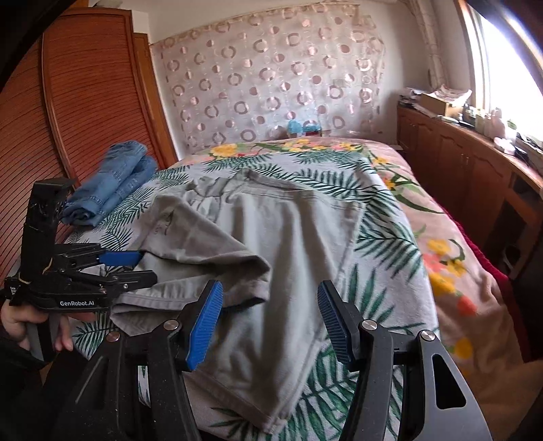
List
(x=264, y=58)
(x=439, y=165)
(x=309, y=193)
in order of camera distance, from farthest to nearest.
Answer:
(x=264, y=58)
(x=439, y=165)
(x=309, y=193)

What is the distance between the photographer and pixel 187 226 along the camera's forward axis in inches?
9.63

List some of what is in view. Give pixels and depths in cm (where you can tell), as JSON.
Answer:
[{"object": "wooden sideboard", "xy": [475, 163]}, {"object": "wooden slatted wardrobe", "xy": [85, 102]}, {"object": "patterned curtain", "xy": [272, 85], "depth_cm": 169.2}]

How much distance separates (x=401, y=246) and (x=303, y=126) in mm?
1968

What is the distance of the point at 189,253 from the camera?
22.0 centimetres

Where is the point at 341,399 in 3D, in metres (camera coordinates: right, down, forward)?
(0.051, 0.116, 0.108)

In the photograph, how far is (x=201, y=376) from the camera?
0.449ft

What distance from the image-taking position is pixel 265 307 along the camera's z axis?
17.1cm

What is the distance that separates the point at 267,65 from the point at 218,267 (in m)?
2.133

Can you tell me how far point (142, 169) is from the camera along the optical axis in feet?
1.557

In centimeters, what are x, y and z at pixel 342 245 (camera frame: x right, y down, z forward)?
(7.9, 1.1, 21.6)

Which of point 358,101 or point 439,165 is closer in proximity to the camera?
point 439,165

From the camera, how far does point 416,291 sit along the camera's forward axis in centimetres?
15.4

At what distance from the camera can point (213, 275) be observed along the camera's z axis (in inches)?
7.94

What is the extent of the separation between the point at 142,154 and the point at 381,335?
0.619 meters

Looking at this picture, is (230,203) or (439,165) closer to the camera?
(230,203)

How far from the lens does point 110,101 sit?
77.2 cm

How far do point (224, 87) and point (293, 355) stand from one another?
2.301 meters
